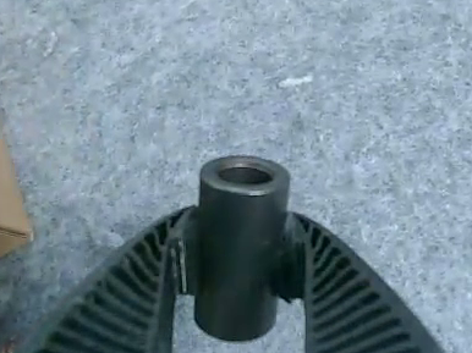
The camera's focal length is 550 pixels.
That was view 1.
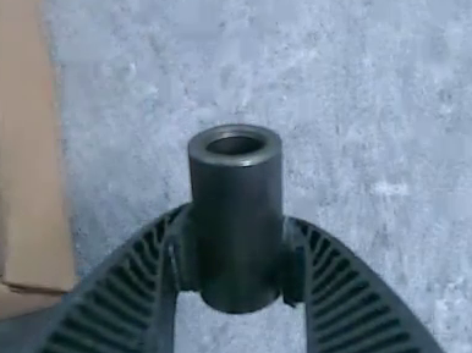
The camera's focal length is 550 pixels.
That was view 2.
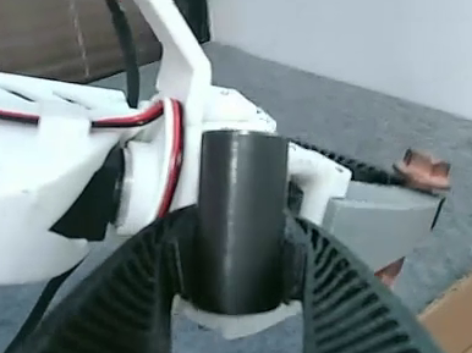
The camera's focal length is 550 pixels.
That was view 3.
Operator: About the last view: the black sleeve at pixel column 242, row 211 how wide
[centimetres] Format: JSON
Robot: {"value_cm": 1.8}
